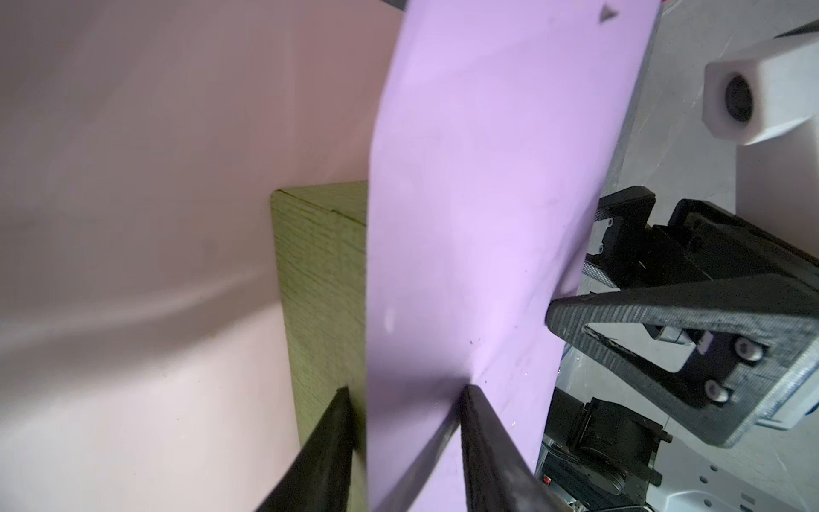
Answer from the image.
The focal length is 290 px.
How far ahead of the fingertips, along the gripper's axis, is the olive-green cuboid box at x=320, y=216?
0.3 inches
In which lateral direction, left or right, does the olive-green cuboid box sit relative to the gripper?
left
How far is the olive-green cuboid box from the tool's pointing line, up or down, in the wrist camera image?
2.4 inches up
